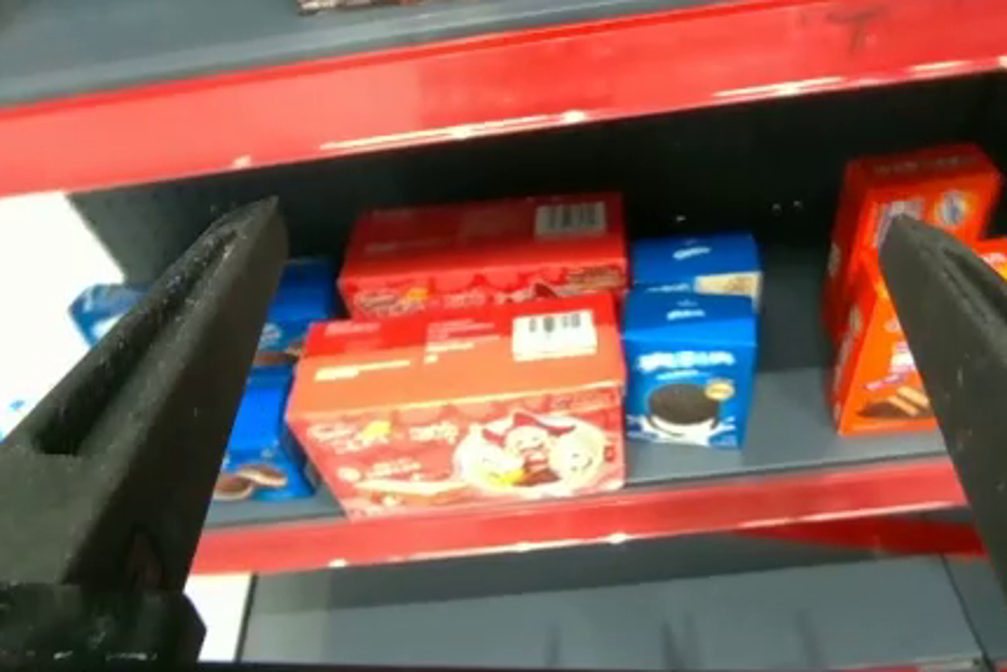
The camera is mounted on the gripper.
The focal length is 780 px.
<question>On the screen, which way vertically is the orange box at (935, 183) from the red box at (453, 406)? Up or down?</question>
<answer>up</answer>
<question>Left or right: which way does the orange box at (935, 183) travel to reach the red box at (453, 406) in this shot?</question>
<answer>left</answer>
